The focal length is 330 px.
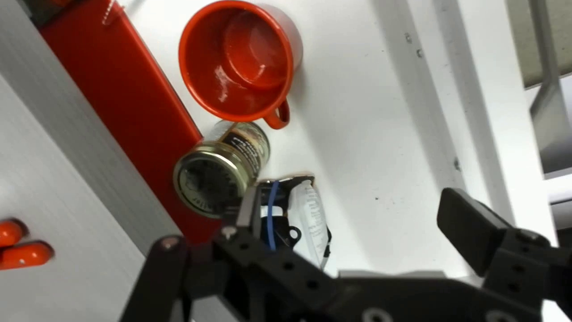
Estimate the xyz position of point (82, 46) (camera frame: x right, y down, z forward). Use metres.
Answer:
(-0.217, -0.123, 0.348)

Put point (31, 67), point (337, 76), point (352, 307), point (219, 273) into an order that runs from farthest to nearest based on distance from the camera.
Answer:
1. point (337, 76)
2. point (31, 67)
3. point (219, 273)
4. point (352, 307)

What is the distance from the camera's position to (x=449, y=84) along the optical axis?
0.278 m

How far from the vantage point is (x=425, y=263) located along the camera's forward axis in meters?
0.392

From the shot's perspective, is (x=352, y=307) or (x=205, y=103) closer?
(x=352, y=307)

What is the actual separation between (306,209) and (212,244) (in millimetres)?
237

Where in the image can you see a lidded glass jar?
[209, 184]

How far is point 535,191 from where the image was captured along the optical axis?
275mm

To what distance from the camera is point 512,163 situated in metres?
0.268

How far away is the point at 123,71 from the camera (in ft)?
1.147

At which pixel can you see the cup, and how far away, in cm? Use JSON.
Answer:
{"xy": [241, 58], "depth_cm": 31.7}

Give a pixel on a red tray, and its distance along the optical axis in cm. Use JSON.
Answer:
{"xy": [116, 103], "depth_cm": 36.9}

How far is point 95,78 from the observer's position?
0.362m

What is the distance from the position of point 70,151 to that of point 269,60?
7.41 inches

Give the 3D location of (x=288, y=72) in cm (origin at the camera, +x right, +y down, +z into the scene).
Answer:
(0.1, -6.5, 23.8)

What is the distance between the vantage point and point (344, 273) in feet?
1.396

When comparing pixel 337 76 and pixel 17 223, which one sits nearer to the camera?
pixel 17 223

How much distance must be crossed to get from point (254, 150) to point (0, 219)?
200 millimetres

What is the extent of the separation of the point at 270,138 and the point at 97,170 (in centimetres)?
18.5

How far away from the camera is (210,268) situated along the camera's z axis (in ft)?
0.361
